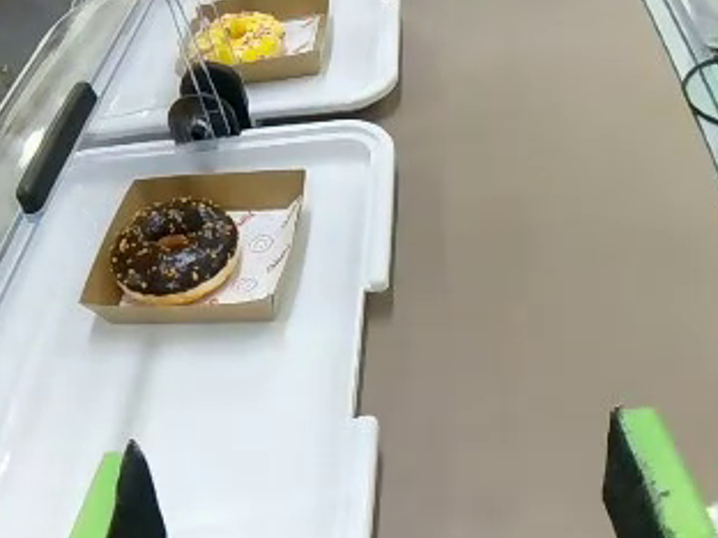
**delta depth the spot at (x=83, y=217) vs the spot at (x=456, y=327)? Round it.**
0.12 m

**Judging by depth only, is the spot at (x=249, y=343) nearer to the viewer than the spot at (x=537, y=523)? Reply YES or NO.**
NO

**how far away is the chocolate donut at (x=176, y=249) from the camera in this shot
Round it.**
0.57 m

**Find the depth of the spot at (x=475, y=532). Round it.**
0.43 m

**Could you estimate how far the spot at (x=698, y=401) is from the camera? Round it.**
0.46 m

**Estimate how far from the lens the spot at (x=693, y=166) is. Round it.**
0.59 m

